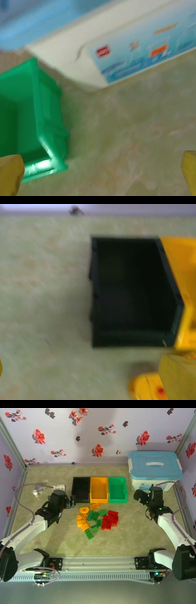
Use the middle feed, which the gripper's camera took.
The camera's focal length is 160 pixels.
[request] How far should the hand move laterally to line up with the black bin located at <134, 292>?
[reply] I'd say 10 cm to the right.
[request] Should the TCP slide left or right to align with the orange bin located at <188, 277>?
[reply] That's right.
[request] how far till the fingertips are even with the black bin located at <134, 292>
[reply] Looks like 21 cm.
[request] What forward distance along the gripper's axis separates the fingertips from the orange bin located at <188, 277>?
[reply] 25 cm in the pointing direction.
